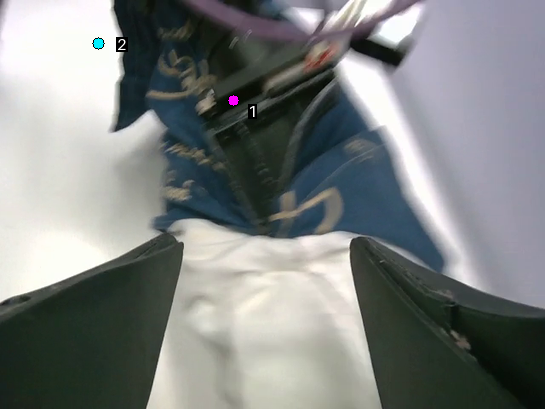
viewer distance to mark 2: 57.1 centimeters
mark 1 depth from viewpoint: 22.1 centimeters
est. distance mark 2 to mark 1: 48.9 centimeters
